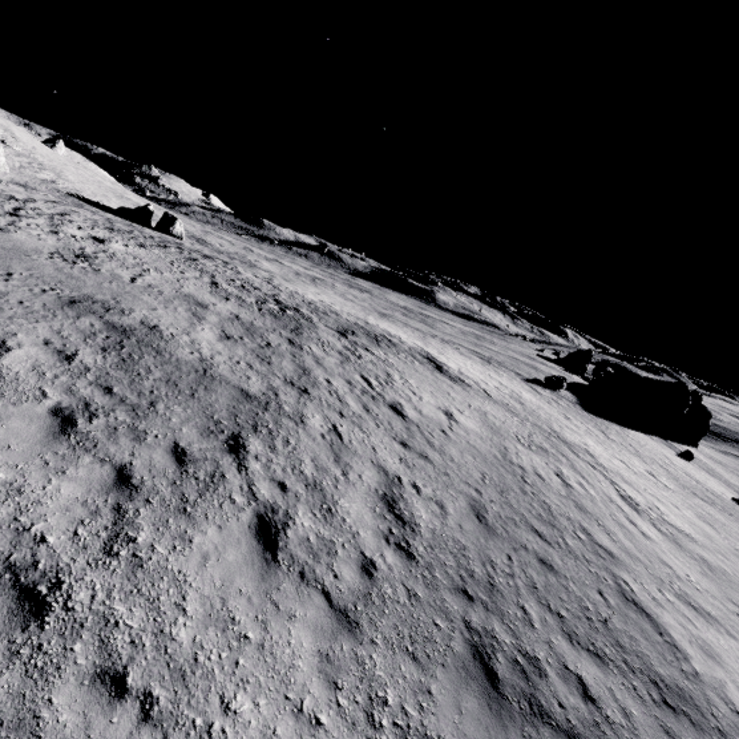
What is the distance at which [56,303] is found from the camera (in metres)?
11.4

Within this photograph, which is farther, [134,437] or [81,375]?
[81,375]

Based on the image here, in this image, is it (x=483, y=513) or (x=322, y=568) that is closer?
(x=322, y=568)

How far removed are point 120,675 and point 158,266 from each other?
19.0 metres

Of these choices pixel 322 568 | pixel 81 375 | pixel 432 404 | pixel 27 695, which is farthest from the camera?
pixel 432 404

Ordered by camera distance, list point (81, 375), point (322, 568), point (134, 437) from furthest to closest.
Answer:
point (81, 375), point (134, 437), point (322, 568)

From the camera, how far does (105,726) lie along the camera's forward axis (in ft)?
14.7

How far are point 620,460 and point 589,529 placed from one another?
48.5 feet

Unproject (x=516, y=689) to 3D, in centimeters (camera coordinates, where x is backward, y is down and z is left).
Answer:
(-692, 511, -237)

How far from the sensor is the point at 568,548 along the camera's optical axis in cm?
1136

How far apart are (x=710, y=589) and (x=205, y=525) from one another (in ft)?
53.7

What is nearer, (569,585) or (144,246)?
(569,585)

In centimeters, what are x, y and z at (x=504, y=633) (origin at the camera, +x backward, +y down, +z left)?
(-782, 479, -247)

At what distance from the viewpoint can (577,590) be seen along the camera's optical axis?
32.2 feet

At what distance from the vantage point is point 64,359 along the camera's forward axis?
9.32 m

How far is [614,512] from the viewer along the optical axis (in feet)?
51.8

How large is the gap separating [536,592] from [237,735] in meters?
6.65

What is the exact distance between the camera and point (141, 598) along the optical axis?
5683mm

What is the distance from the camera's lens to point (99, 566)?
19.0 feet

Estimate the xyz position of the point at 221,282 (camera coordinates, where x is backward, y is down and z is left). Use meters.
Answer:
(-22.61, -4.62, 7.76)

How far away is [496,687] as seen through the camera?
22.3ft

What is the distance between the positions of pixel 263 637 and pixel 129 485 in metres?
3.24

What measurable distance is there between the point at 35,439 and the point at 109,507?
5.92 ft
